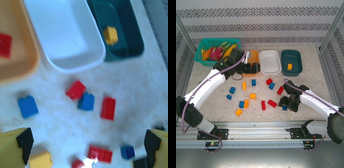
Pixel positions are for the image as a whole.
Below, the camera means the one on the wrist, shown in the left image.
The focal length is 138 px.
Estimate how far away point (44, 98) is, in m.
0.332
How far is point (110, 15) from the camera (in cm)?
49.3
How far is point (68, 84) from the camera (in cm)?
36.9
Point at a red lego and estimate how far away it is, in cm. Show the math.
Location: (2, 45)
Endpoints: (1, 56), (3, 33)
Size in pixels = √((3 - 1)² + (56 - 33)²) = 23 px
Physical size ≈ 5.1 cm
Distance = focal length × physical size / size in pixels = 138 × 5.1 / 23 = 30.6 cm
